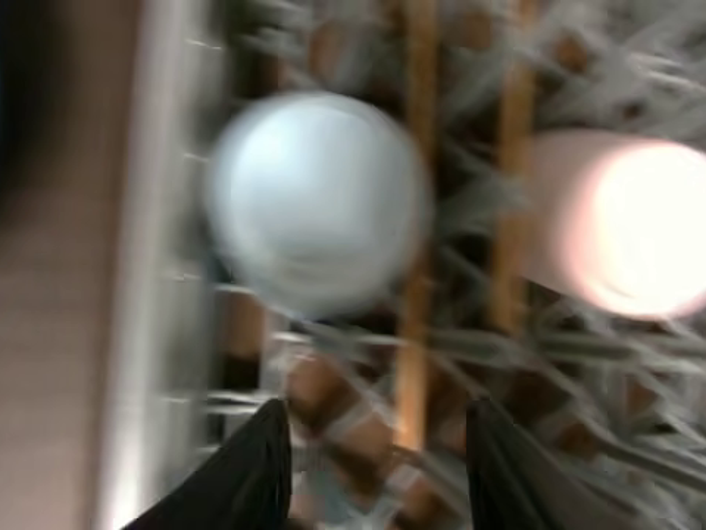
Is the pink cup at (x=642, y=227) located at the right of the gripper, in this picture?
Yep.

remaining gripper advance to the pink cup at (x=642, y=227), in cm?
6.8 cm.

